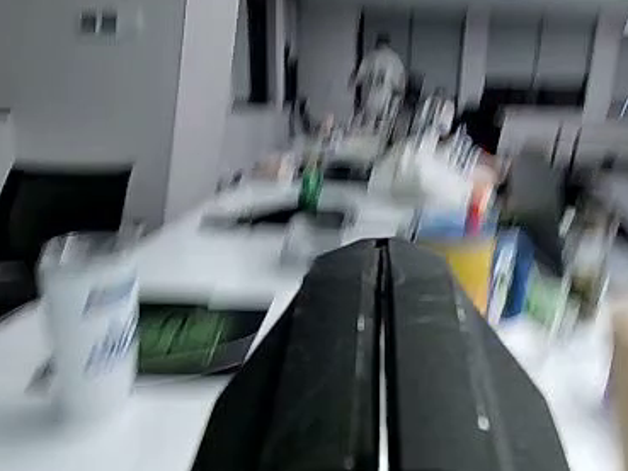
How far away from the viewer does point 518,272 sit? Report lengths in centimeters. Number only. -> 55.6
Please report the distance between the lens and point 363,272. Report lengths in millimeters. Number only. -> 80
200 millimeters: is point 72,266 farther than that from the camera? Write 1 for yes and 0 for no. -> 1
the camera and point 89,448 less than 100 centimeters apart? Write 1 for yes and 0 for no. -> 1
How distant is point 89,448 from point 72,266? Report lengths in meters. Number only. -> 0.172
